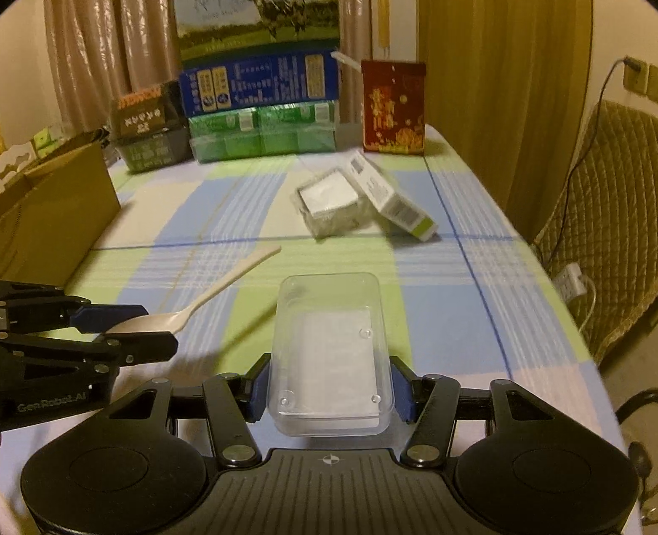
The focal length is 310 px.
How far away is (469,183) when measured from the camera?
1.415ft

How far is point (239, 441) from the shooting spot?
59mm

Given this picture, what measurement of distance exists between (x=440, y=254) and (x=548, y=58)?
708 millimetres

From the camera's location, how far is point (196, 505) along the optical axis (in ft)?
0.126

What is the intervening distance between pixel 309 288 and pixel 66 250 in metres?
0.373

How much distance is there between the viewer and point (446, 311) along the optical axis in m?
0.252

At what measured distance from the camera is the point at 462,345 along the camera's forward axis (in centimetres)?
22.4

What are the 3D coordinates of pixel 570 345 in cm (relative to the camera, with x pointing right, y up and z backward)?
(21.0, -6.4, -20.8)

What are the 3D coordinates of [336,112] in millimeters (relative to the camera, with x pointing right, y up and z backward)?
(13, 263, -489)

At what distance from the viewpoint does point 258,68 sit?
0.436 metres

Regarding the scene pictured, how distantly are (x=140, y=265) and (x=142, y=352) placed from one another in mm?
219

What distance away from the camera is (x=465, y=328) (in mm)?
236

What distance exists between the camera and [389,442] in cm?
15.2

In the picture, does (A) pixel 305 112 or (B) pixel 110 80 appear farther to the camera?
(B) pixel 110 80

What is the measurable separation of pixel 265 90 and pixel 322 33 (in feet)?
0.446

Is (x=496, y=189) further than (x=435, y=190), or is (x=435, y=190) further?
(x=496, y=189)

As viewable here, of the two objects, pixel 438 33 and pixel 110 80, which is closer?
pixel 438 33
